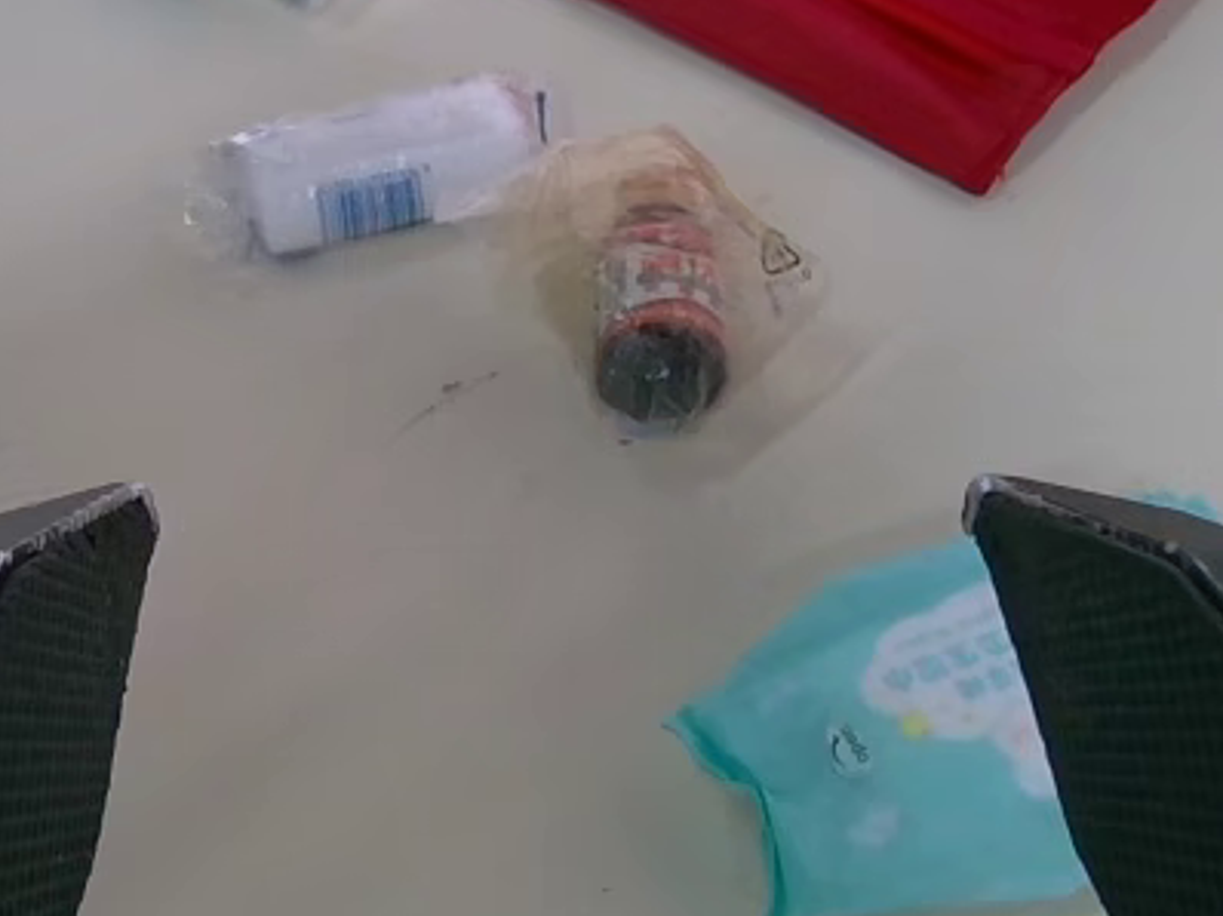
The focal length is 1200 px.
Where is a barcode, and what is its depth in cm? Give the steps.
Location: (364, 204)
Opposite edges: (319, 214), (425, 196)
Apparent size = √((425 − 319)² + (214 − 196)²) = 108 px
True size ≈ 2.4 cm
Distance = focal length × true size / apparent size = 1200 × 2.4 / 108 = 26.7 cm
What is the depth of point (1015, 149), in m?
0.280
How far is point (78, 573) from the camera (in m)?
0.086
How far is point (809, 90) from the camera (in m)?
0.299
